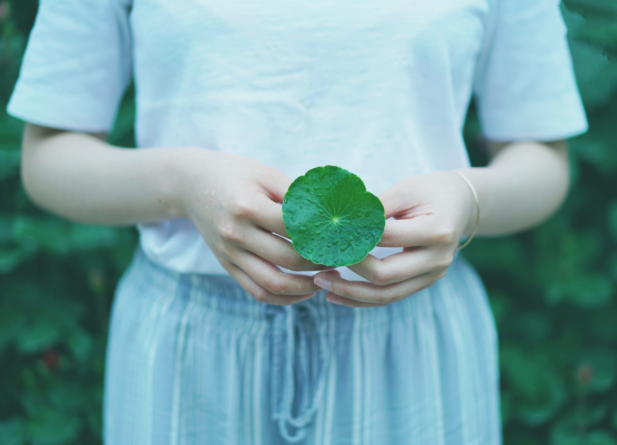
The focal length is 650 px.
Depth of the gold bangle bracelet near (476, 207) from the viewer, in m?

0.569 m

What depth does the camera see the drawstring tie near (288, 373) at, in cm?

57.9 cm

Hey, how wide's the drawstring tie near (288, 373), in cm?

4.8 cm

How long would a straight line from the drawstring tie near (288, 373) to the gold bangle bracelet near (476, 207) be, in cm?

22.3 cm

